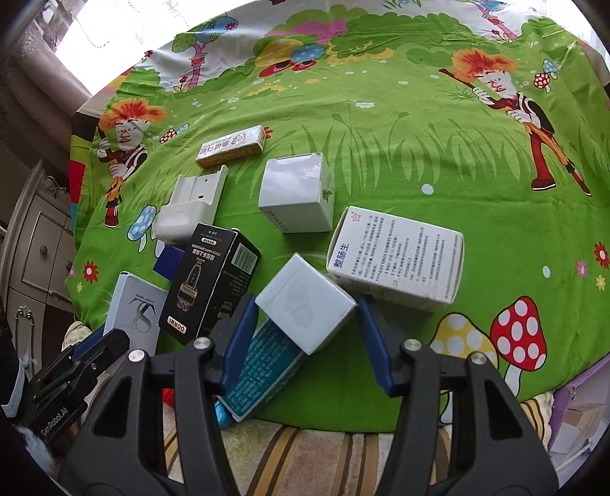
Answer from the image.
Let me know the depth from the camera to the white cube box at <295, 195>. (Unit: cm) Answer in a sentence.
That's 13.9 centimetres.
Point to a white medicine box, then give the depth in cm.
<396, 256>, 11.0 centimetres
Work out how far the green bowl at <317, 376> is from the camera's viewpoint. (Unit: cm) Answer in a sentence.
I can't spot any green bowl.
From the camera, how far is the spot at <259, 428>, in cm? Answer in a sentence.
It's about 11.4 centimetres away.
